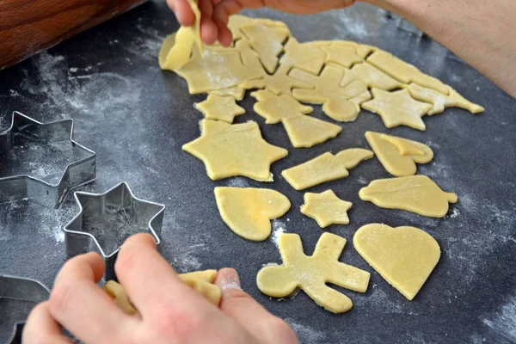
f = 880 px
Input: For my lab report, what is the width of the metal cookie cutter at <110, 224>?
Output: 0.075 meters
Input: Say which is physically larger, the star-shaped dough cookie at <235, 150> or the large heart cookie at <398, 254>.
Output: the star-shaped dough cookie
